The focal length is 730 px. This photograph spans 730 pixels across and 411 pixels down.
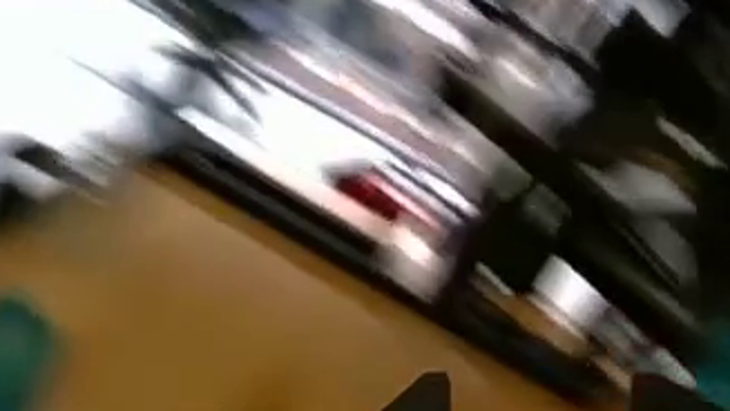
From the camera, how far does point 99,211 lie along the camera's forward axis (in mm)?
677

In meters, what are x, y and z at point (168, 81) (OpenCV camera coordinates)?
(-0.784, -0.497, 3.159)

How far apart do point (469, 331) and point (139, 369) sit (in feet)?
1.26

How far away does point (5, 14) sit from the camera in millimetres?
3056

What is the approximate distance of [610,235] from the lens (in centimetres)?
111.2

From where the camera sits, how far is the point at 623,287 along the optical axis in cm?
107.6

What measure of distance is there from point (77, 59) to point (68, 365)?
272.0cm

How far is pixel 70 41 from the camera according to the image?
123.53 inches

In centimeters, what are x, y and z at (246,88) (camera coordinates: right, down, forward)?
(-43.9, -44.3, 293.0)

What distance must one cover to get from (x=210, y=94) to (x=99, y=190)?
2172 millimetres

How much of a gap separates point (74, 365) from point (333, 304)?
277mm

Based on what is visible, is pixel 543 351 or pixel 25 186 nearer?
pixel 25 186

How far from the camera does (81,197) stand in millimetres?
670

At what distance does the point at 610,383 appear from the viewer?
33.46 inches

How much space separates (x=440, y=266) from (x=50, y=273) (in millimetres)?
424

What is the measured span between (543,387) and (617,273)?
1.146 ft

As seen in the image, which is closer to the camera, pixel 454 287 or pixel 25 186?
pixel 25 186

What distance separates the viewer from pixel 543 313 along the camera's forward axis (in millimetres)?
936

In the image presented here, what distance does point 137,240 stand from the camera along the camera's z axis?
71.0 centimetres

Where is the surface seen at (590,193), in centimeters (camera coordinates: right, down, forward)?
(36.6, -2.1, 114.2)
